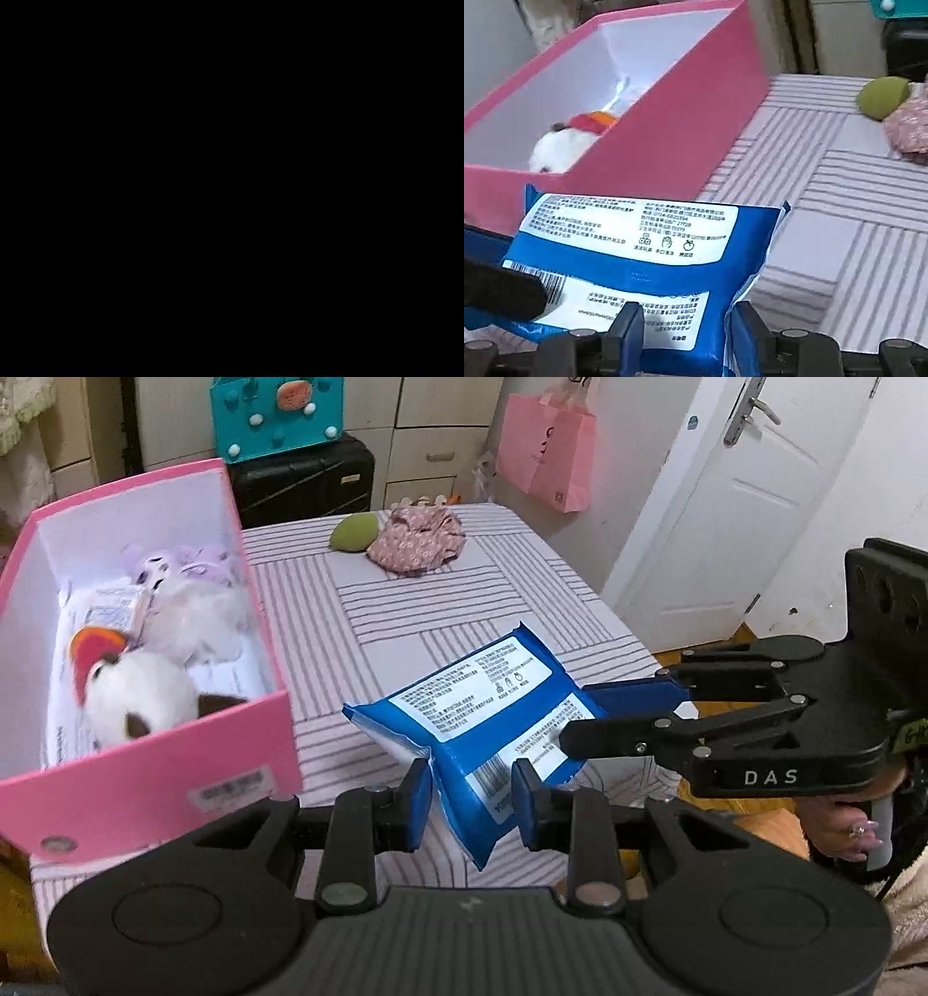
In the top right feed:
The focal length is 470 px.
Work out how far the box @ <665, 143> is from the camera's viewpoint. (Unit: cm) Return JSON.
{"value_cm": 34.1}
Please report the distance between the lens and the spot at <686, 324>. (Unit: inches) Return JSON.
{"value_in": 5.9}
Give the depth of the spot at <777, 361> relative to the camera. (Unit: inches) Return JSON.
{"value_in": 3.9}
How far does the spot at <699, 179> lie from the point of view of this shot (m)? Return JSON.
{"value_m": 0.387}
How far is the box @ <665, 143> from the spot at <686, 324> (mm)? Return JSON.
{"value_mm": 207}
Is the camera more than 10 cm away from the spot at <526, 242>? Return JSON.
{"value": true}
